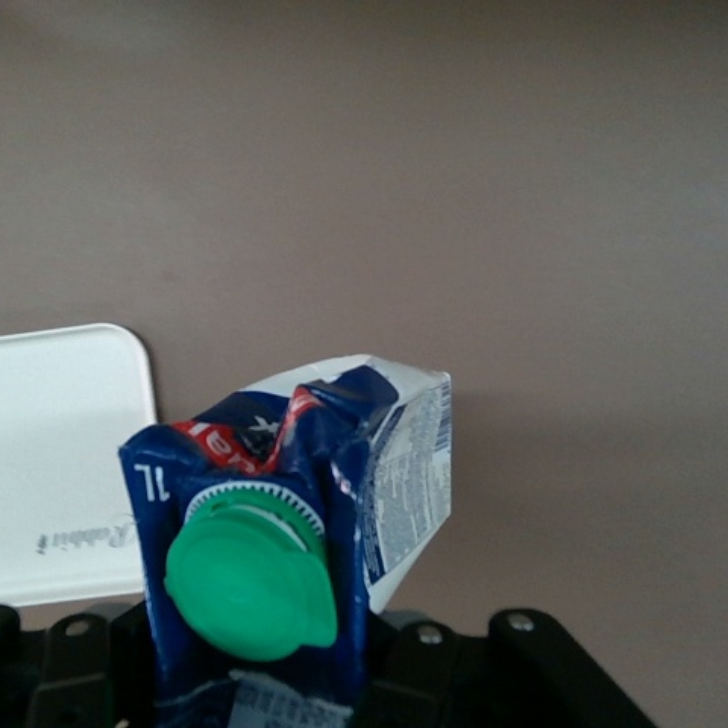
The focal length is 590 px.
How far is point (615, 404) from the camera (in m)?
0.477
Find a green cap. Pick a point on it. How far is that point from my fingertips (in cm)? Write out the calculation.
Where the fingertips would meet: at (265, 580), depth ≈ 16.4 cm
Green cap: at (247, 583), depth ≈ 10.9 cm
Ahead = object depth − fingertip depth = 10.9 − 16.4 = -5.5 cm
Right of the fingertips ≈ 0.0 cm
Down from the fingertips ≈ -2.0 cm
Distance = √(ahead² + right² + down²) = √((-5.5)² + 0.0² + (-2.0)²) = 5.9 cm
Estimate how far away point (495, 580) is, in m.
0.486
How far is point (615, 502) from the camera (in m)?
0.481
